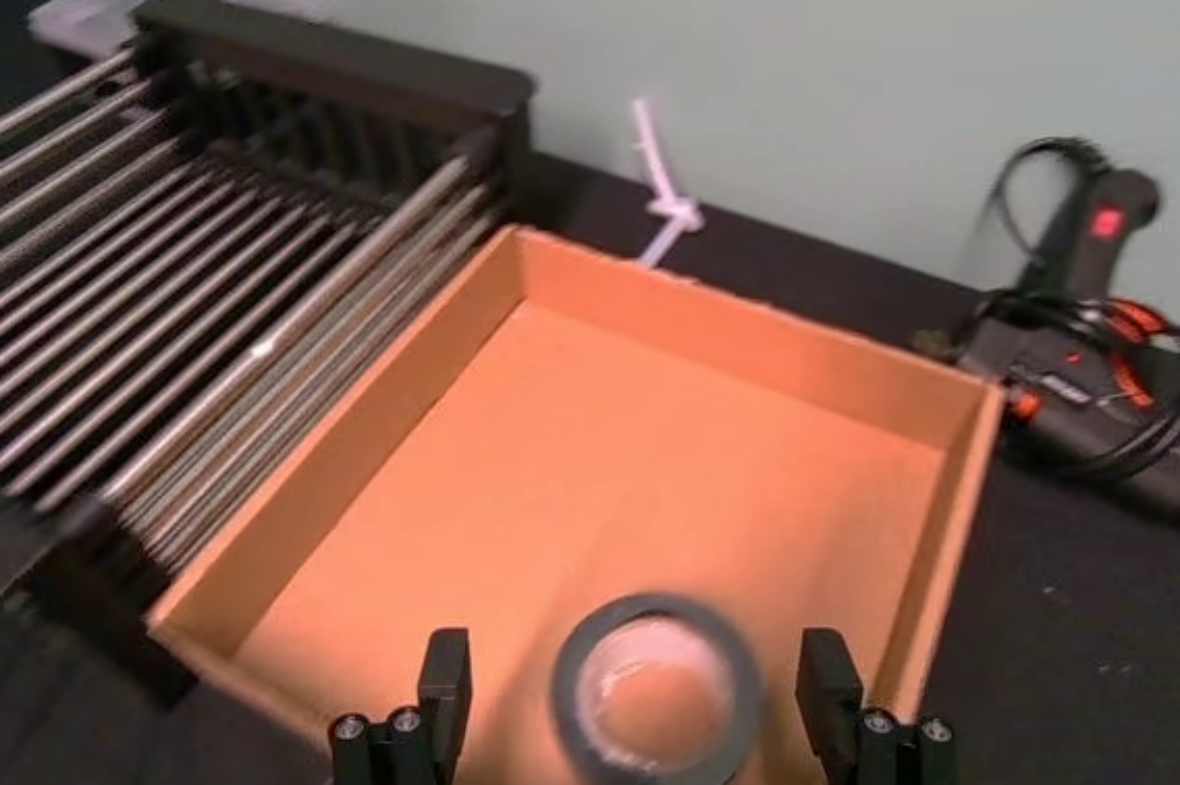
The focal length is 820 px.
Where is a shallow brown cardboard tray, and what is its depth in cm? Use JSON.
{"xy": [591, 428], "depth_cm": 31.9}
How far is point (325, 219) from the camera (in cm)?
39.2
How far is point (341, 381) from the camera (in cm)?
28.3
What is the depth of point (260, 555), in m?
0.262
